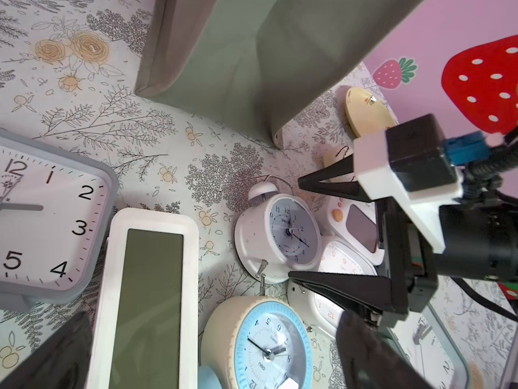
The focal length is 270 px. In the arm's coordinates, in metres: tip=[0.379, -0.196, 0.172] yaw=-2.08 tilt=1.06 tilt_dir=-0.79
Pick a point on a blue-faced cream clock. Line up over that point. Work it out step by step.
Blue-faced cream clock: at (263, 349)
Spot straight below the gripper: (144, 326)
Error right in the picture ~ 0.105 m
Error up in the picture ~ -0.014 m
Picture right, in the arm's axes = (cos(yaw), sin(yaw)) = (cos(-2.08), sin(-2.08)) = (-0.487, -0.873)
Picture up, in the arm's axes = (-sin(yaw), cos(yaw)) = (0.873, -0.487)
Move = error right * picture right + error up * picture up = 0.105 * (-0.487, -0.873) + (-0.014) * (0.873, -0.487) = (-0.063, -0.085) m
New position = tip + move = (0.379, -0.196) + (-0.063, -0.085) = (0.316, -0.281) m
Length of the move = sqrt((-0.063)**2 + (-0.085)**2) = 0.106 m
Lined up before moving (within 0.02 m)? 0.106 >= 0.02, so no
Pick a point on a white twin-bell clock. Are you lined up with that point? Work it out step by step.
White twin-bell clock: at (281, 235)
Spot straight below the gripper: (144, 326)
Error right in the picture ~ 0.129 m
Error up in the picture ~ 0.077 m
Picture right, in the arm's axes = (cos(yaw), sin(yaw)) = (cos(-2.08), sin(-2.08)) = (-0.487, -0.873)
Picture up, in the arm's axes = (-sin(yaw), cos(yaw)) = (0.873, -0.487)
Move = error right * picture right + error up * picture up = 0.129 * (-0.487, -0.873) + 0.077 * (0.873, -0.487) = (0.004, -0.150) m
New position = tip + move = (0.379, -0.196) + (0.004, -0.150) = (0.383, -0.346) m
Length of the move = sqrt(0.004**2 + (-0.150)**2) = 0.150 m
Lined up (within 0.02 m)? 0.150 >= 0.02, so no
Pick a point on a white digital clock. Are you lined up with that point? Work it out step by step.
White digital clock: at (145, 306)
Spot straight below the gripper: (144, 326)
Error right in the picture ~ -0.001 m
Error up in the picture ~ 0.012 m
Picture right, in the arm's axes = (cos(yaw), sin(yaw)) = (cos(-2.08), sin(-2.08)) = (-0.487, -0.873)
Picture up, in the arm's axes = (-sin(yaw), cos(yaw)) = (0.873, -0.487)
Move = error right * picture right + error up * picture up = -0.001 * (-0.487, -0.873) + 0.012 * (0.873, -0.487) = (0.011, -0.005) m
New position = tip + move = (0.379, -0.196) + (0.011, -0.005) = (0.390, -0.201) m
Length of the move = sqrt(0.011**2 + (-0.005)**2) = 0.012 m
Lined up (within 0.02 m)? 0.012 < 0.02, so yes
